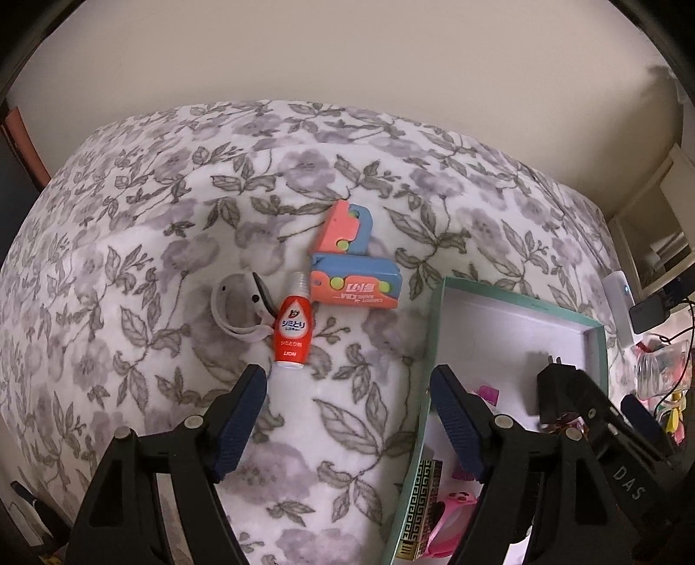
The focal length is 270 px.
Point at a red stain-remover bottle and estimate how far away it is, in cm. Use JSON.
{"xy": [293, 322], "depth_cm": 19.3}
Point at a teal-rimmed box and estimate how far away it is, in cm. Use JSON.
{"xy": [522, 304], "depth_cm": 21.5}
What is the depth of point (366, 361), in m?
0.20
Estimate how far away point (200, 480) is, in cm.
4.9
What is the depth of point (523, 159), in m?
0.36
